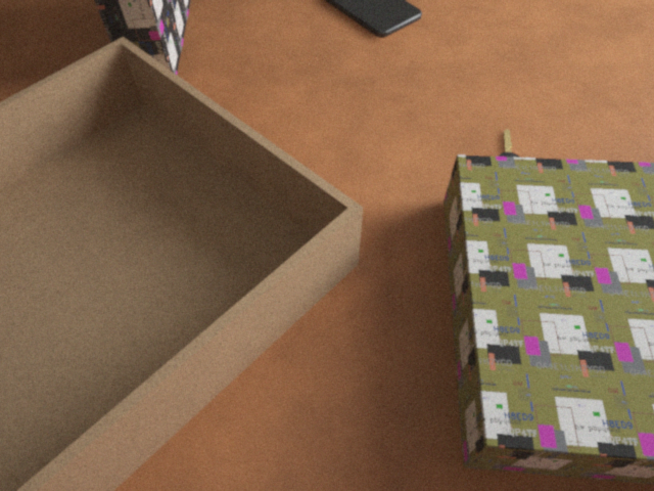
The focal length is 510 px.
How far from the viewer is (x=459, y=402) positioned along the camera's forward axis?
35.3 centimetres

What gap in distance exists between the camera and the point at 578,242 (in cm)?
36.0

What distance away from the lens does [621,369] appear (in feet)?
1.01

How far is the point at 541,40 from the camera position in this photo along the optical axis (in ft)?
1.92

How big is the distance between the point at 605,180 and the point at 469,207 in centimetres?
10.8

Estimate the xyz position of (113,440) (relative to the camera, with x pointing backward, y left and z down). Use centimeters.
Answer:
(-28.5, 12.1, 11.1)

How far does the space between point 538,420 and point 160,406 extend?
0.719ft

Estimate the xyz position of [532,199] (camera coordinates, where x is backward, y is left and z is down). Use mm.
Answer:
(-381, -151, -34)

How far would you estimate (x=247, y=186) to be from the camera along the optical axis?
1.520 feet

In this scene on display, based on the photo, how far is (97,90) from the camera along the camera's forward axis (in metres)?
0.48

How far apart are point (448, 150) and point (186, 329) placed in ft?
0.95

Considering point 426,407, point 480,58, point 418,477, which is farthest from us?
point 480,58

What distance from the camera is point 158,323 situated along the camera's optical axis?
0.39m

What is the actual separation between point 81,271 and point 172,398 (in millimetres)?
166

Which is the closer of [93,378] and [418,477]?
[418,477]

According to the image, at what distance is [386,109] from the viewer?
1.719ft

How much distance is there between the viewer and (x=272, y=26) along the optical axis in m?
0.61

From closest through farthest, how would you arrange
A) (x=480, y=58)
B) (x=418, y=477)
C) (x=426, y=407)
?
(x=418, y=477), (x=426, y=407), (x=480, y=58)

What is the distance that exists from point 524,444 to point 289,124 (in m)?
0.36

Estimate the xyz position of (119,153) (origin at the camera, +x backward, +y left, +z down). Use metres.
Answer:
(-0.488, 0.202, -0.089)

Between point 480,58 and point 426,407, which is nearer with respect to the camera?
point 426,407

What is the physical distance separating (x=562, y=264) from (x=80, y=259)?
372mm
